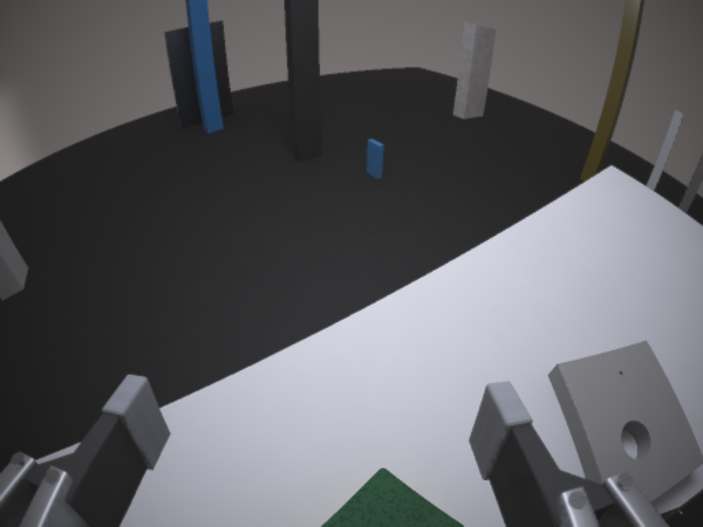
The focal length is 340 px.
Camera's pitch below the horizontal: 42°
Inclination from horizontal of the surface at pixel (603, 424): 0°
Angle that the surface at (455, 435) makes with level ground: 0°
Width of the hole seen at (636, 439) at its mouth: 1.6 inches
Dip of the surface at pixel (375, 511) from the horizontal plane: 0°
